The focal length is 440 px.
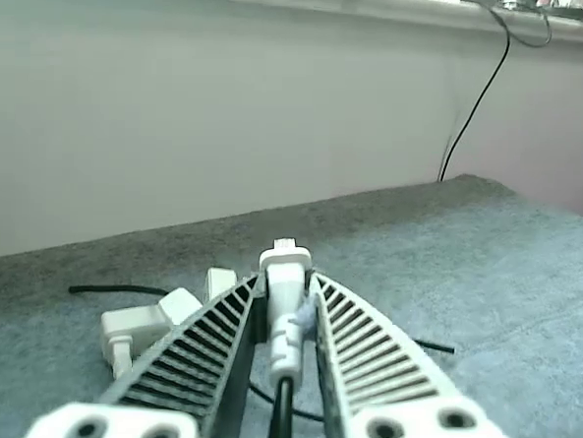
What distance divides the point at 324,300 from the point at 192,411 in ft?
0.155

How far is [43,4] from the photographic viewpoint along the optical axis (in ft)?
1.156

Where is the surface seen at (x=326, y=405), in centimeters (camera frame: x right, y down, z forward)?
(0.7, 3.8, 9.3)

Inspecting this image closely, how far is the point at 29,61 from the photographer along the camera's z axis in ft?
1.190

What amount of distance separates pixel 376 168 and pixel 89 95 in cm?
38.1

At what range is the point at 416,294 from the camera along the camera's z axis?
0.400 m

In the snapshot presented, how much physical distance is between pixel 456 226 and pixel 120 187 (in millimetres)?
395

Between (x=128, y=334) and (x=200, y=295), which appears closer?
(x=128, y=334)

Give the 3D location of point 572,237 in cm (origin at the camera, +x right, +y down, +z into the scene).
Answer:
(35.0, 2.3, 55.2)

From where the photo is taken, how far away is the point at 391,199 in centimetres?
62.3

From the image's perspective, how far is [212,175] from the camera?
494mm

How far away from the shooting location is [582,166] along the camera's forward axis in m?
0.985

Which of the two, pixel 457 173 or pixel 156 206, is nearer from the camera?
pixel 156 206

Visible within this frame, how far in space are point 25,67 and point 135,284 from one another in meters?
0.198

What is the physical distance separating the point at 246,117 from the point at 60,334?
0.924 feet

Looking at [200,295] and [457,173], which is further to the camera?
[457,173]

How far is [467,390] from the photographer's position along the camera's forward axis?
0.961 feet

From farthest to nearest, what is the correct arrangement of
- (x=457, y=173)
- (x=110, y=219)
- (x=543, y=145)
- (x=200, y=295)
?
(x=543, y=145)
(x=457, y=173)
(x=110, y=219)
(x=200, y=295)

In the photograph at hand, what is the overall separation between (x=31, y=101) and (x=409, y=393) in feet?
1.310

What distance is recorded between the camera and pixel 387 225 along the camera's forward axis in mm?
540

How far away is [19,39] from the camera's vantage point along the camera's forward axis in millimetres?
353

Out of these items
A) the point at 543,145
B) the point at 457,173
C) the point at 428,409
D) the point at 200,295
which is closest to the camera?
the point at 428,409

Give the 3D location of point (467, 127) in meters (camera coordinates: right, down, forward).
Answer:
(0.281, -0.146, 0.706)
